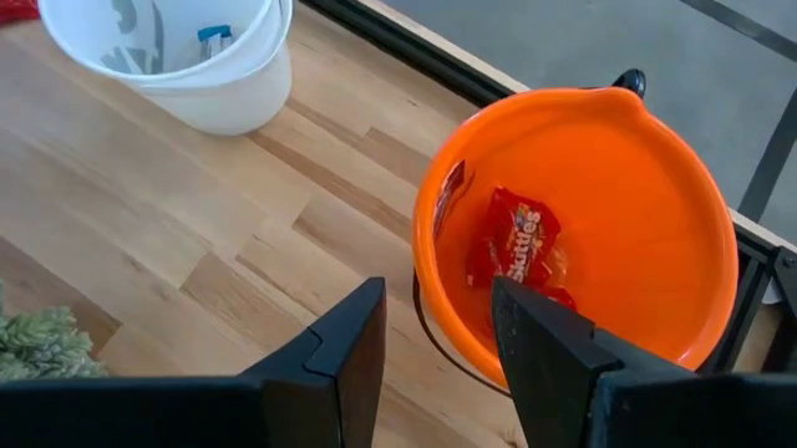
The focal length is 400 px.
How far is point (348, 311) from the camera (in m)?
0.081
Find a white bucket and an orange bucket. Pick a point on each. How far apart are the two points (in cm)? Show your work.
White bucket: pixel (224, 100), depth ≈ 28.0 cm
Orange bucket: pixel (697, 250), depth ≈ 22.2 cm
Gap across the image ≈ 30.6 cm
Depth gap = 28.0 − 22.2 = 5.8 cm
Total distance = √(gap across the image² + depth gap²) = √(30.6² + 5.8²) = 31.1 cm
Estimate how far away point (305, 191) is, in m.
0.345
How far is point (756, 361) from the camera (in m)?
0.324
